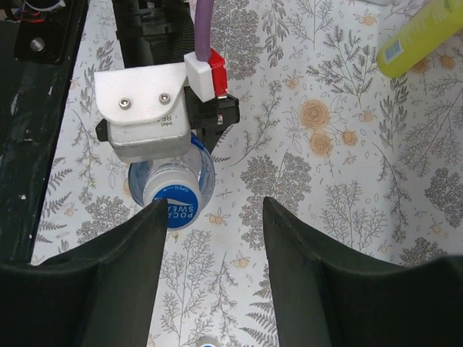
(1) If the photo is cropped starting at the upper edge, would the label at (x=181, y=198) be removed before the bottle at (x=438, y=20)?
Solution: no
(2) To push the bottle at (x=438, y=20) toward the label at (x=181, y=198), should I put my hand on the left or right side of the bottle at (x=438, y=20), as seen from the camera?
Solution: right
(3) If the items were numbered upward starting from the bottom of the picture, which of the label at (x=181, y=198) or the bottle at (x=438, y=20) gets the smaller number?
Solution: the label
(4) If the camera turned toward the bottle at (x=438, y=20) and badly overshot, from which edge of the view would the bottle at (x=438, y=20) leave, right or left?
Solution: left
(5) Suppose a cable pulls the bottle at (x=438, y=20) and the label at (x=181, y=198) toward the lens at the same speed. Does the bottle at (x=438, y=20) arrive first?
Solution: no
